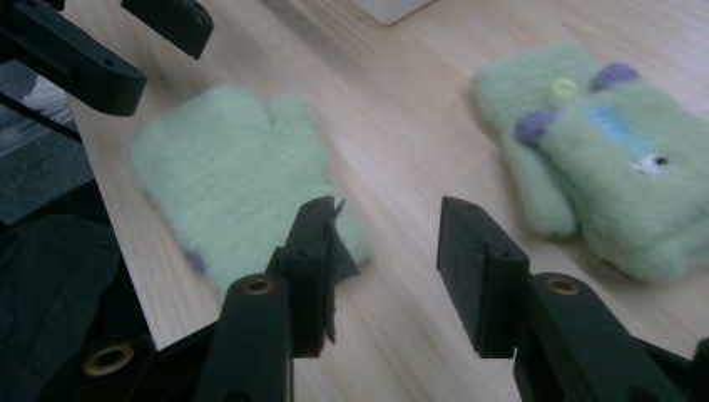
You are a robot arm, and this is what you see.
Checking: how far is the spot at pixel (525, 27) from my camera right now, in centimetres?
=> Somewhere near 20.5 centimetres.
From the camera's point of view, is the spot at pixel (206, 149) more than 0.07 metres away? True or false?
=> true
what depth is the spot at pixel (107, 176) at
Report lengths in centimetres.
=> About 18.7 centimetres.
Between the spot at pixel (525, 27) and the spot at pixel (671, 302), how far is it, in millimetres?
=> Best guess: 155 millimetres.
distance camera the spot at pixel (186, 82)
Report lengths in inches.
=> Estimated at 8.4 inches.
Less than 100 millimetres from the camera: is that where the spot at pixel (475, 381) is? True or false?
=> false
